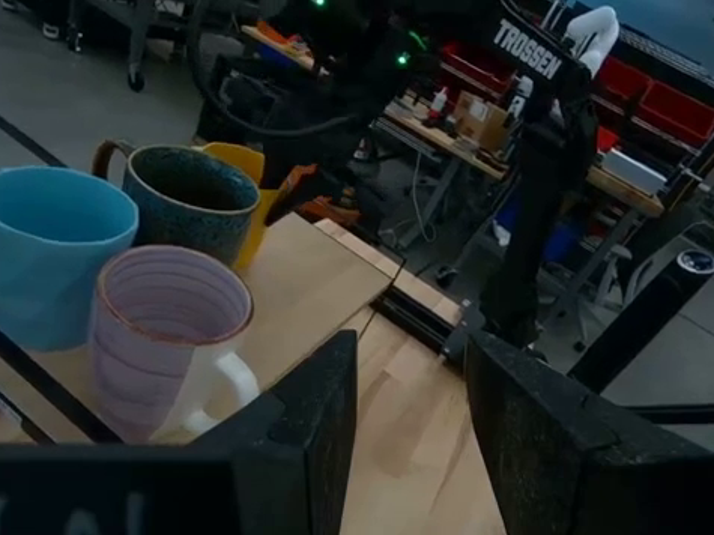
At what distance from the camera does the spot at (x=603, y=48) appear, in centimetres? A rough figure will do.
221 centimetres.
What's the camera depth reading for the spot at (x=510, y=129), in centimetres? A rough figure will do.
272 centimetres.
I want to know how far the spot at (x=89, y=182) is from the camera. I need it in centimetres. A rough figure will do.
34 centimetres.
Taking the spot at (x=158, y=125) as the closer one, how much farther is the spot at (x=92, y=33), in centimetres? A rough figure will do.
48 centimetres.
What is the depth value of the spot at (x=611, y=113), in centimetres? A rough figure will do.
354 centimetres.
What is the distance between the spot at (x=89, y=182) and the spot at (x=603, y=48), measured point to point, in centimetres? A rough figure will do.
249 centimetres.
